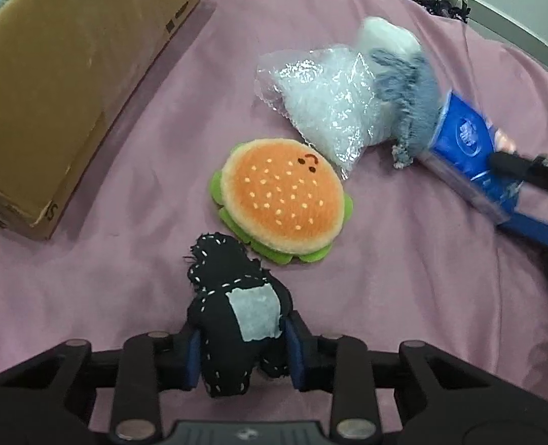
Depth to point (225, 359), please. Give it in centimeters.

12.2

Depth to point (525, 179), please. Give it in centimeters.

16.4

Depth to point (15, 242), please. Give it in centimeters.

14.7

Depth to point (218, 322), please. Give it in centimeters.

12.3

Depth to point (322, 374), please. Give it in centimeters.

9.9

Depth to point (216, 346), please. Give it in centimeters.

12.2

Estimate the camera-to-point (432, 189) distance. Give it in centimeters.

19.8

